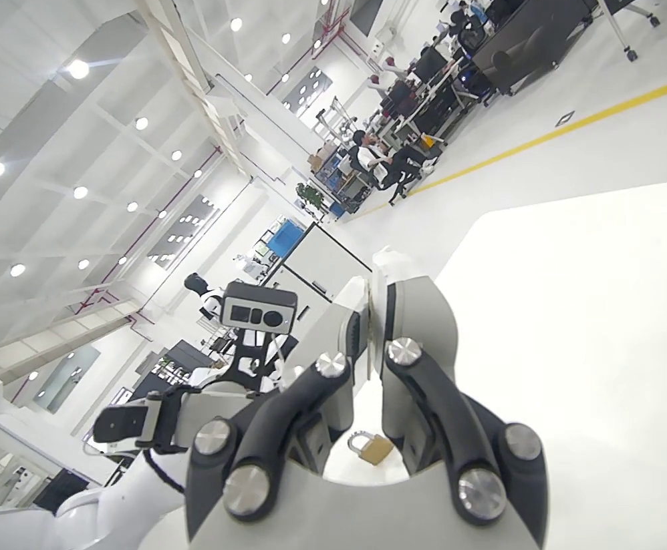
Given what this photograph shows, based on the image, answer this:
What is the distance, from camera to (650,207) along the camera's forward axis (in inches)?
12.91

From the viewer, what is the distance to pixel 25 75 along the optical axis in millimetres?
2602

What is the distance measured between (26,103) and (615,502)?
4242 millimetres

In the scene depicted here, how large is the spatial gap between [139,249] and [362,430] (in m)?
6.748

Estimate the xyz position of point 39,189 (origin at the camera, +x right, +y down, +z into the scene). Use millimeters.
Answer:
(-3297, -966, 3601)

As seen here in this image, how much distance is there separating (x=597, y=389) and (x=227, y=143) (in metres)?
6.487

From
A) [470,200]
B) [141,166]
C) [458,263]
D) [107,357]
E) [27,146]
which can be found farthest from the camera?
[107,357]

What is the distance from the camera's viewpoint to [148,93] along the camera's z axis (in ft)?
13.497

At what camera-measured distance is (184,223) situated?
6.385 m

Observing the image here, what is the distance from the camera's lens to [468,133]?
13.457 ft

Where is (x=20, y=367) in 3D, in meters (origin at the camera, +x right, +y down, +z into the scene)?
(-4.357, 1.285, 4.429)

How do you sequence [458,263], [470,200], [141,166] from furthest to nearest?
[141,166] → [470,200] → [458,263]

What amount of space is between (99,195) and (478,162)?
16.348 ft

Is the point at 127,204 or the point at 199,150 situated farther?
the point at 199,150

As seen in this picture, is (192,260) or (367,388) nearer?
(367,388)

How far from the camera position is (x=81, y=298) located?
565.4 centimetres

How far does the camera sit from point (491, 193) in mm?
2367

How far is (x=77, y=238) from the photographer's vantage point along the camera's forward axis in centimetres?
474.3

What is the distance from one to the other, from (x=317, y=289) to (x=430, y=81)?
3.609 m

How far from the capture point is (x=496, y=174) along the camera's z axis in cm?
249.2

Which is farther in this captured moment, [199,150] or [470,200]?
[199,150]

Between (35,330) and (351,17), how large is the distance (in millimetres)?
7955

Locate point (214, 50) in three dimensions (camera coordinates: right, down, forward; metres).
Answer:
(-1.581, -3.028, 4.268)
